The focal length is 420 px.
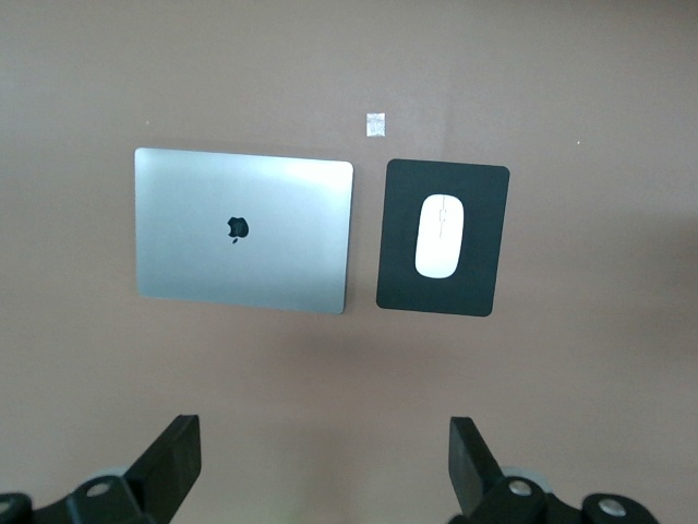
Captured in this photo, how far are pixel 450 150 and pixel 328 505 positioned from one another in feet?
1.875

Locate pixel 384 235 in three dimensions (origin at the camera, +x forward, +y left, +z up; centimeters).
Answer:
(58.5, -4.4, 4.3)

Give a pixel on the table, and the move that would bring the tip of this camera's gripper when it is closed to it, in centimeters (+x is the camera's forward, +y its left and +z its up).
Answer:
[325, 457], offset (49.0, 3.1, -23.5)

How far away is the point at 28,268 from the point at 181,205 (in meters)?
0.268

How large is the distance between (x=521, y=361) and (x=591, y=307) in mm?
122

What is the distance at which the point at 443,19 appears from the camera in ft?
1.742

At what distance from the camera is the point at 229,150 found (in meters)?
0.579

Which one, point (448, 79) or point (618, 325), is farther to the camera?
point (618, 325)

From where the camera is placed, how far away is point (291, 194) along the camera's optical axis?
575mm

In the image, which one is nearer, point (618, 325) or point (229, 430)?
point (618, 325)

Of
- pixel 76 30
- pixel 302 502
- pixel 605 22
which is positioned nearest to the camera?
pixel 605 22

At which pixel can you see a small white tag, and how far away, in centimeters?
(376,124), 56.0 centimeters

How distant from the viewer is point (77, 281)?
2.066 feet

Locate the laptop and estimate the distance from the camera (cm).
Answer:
(242, 230), 58.8 cm

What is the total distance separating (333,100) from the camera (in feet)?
1.830

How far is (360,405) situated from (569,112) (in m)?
0.496

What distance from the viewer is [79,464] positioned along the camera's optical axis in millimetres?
687

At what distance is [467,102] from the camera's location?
547mm

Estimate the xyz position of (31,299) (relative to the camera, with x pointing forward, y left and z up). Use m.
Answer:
(0.641, 0.492, -0.050)

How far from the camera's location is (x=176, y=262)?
605 mm
